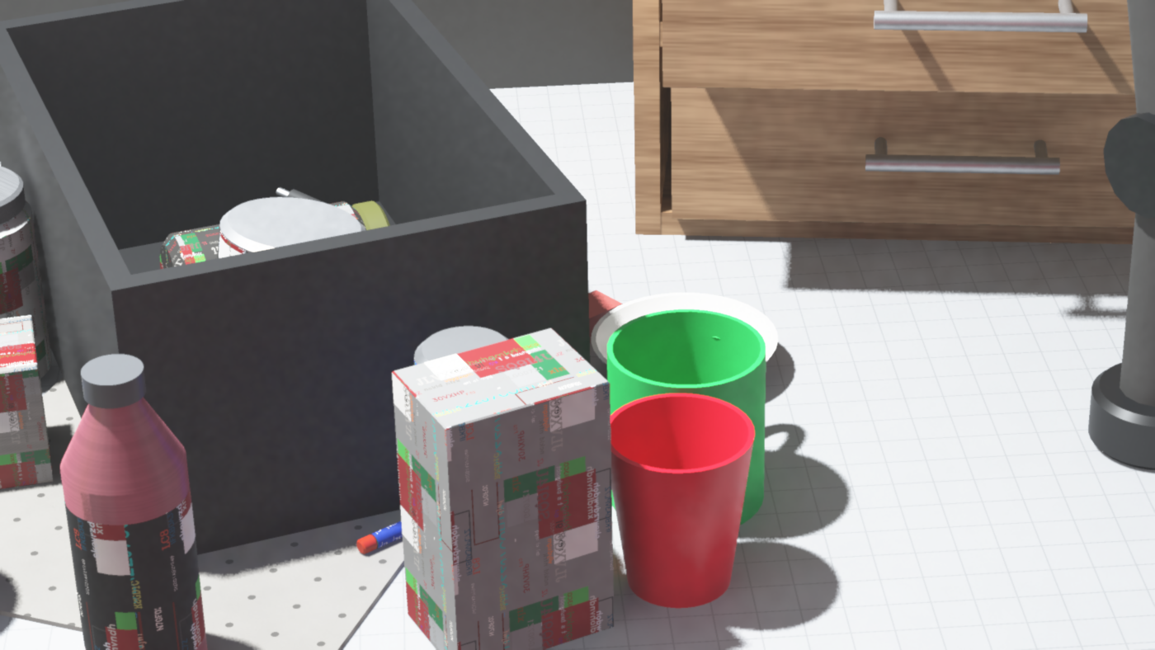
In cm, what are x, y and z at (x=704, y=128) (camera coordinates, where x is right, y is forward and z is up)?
(8.2, 172.4, 12.7)

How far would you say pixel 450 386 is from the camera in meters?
1.318

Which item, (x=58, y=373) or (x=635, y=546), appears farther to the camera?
(x=58, y=373)

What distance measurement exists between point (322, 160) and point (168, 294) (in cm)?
42.6

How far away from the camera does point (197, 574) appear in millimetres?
1343

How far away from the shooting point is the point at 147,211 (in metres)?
1.758

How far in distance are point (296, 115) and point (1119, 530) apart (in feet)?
2.047

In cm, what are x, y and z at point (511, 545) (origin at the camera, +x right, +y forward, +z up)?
(-3.3, 133.4, -11.0)

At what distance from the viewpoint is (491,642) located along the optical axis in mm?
1355

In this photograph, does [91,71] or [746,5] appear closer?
[746,5]

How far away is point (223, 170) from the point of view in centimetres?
176.4

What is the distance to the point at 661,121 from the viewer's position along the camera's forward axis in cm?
175.6

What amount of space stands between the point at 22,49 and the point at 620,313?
1.349 feet

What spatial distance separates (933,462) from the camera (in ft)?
5.003

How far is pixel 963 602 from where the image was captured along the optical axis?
140.4 cm

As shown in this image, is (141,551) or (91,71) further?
(91,71)

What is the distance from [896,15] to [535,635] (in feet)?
1.417
